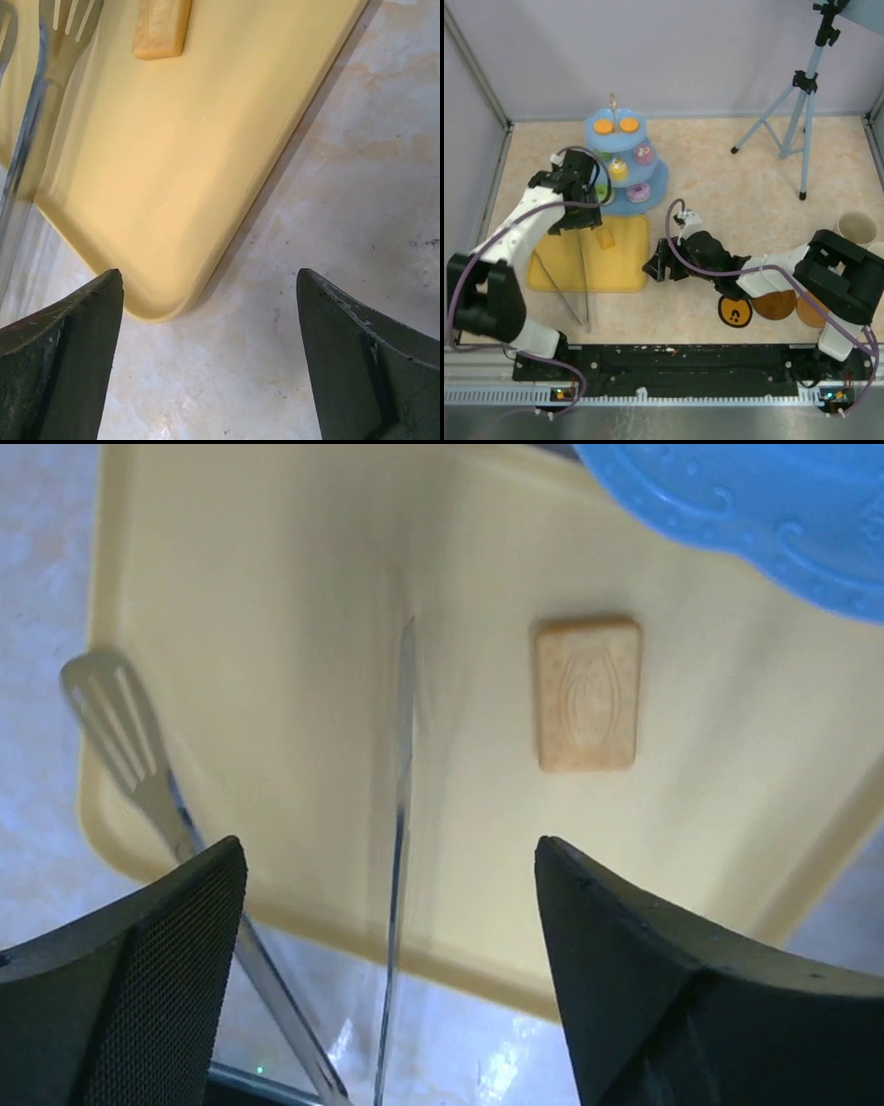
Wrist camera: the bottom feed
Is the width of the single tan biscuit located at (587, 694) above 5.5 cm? nope
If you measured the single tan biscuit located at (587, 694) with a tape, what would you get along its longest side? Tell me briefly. Maybe 5.8 cm.
